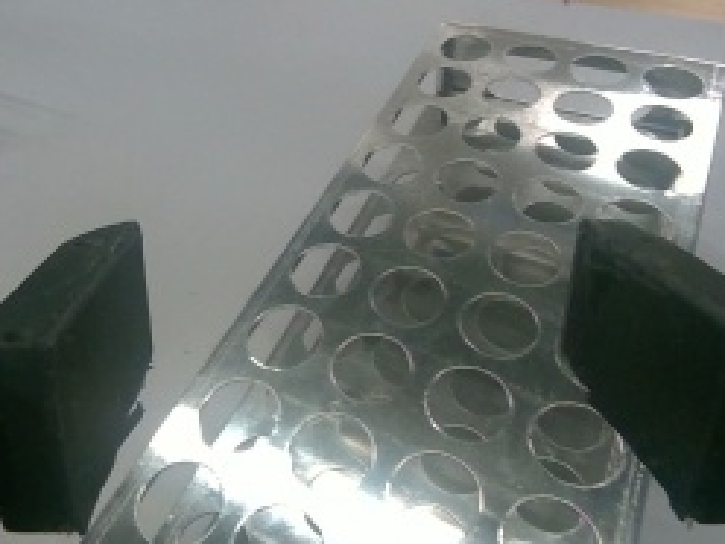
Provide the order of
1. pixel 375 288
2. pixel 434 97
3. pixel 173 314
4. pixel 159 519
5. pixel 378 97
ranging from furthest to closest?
pixel 378 97 > pixel 173 314 > pixel 434 97 > pixel 375 288 > pixel 159 519

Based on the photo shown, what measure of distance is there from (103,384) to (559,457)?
98 mm

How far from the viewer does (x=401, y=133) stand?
0.210 meters

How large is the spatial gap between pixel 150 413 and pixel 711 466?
19.1cm

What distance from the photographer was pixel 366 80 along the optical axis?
35.4cm

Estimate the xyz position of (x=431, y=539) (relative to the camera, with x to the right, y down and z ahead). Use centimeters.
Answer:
(1.3, 5.3, 12.7)

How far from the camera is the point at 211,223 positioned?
0.287 m

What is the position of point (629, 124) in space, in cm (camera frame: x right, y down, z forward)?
(8.4, -4.7, 20.8)

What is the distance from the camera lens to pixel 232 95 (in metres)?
0.351

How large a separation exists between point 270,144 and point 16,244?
131 millimetres

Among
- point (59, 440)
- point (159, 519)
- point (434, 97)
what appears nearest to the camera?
point (59, 440)

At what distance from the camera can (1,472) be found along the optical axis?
7.0cm

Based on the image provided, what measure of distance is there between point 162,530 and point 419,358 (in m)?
0.069

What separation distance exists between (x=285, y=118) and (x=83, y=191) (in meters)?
0.110

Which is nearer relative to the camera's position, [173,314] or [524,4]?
[173,314]

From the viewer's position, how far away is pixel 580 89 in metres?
0.220

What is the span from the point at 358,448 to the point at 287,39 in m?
0.309

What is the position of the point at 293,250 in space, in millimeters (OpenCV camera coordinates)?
(-20, -6, 178)

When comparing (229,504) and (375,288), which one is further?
(375,288)

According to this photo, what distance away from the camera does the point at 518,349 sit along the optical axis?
15.6 cm

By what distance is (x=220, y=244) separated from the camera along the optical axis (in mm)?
278

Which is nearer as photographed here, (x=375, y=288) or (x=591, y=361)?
(x=591, y=361)

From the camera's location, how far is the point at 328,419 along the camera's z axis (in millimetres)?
145
